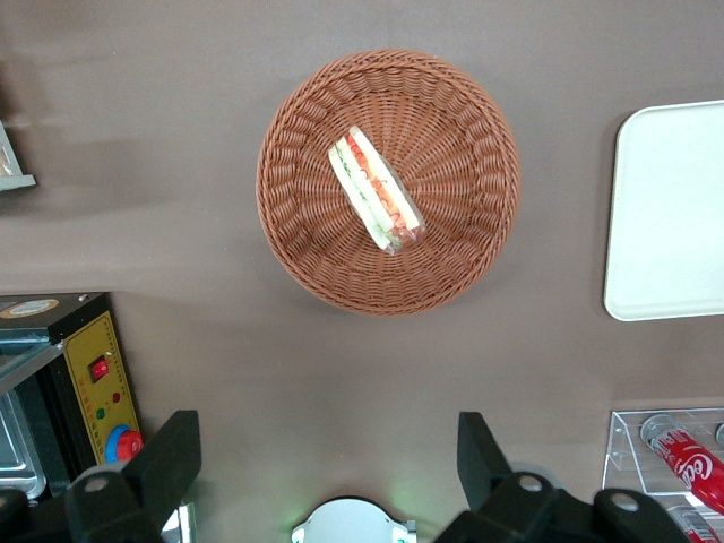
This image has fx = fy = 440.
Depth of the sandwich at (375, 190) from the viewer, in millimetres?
450mm

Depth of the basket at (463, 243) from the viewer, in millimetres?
538mm

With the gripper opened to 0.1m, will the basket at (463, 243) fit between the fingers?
no

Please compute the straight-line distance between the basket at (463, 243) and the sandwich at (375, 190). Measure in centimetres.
14.9cm

